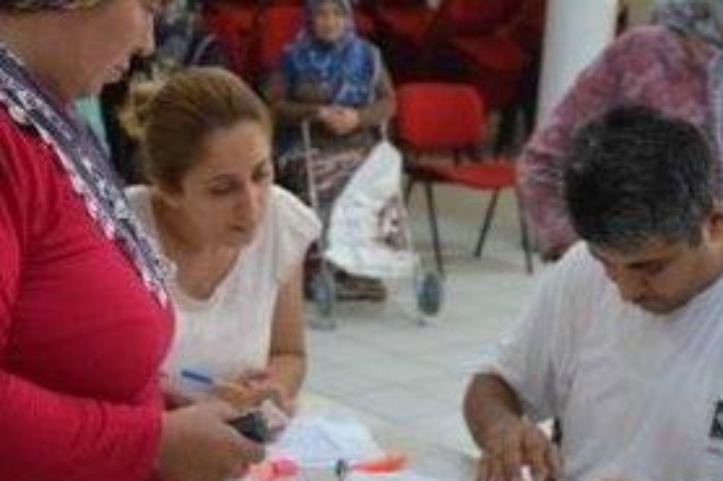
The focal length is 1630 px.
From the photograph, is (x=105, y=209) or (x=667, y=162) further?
(x=667, y=162)

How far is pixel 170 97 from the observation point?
105 inches

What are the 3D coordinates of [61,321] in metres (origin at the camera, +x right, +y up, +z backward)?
(-0.29, -0.08, -1.57)

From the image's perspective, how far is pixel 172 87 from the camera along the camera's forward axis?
2.68 metres

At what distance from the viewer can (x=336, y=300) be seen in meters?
7.10

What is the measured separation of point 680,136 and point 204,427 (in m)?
0.85

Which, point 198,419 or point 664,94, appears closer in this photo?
point 198,419

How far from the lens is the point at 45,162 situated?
61.4 inches

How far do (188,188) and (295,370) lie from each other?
14.9 inches

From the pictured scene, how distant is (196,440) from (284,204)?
1215 millimetres

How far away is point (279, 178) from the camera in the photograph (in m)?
7.04

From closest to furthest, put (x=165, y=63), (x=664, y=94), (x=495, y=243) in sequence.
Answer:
(x=664, y=94) < (x=165, y=63) < (x=495, y=243)

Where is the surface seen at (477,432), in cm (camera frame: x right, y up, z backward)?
(18, -30, -249)

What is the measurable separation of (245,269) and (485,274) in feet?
16.7

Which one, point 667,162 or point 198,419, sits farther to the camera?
point 667,162

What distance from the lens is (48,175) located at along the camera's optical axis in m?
1.56

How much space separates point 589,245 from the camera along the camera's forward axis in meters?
2.22

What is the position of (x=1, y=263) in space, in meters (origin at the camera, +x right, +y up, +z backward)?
(-0.33, -0.02, -1.49)

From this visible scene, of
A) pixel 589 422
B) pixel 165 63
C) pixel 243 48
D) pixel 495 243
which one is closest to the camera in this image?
pixel 589 422

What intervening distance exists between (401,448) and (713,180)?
2.13 ft

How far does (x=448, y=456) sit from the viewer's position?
98.1 inches

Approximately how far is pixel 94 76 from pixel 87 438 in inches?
14.6

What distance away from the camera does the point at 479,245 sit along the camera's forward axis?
27.1 feet
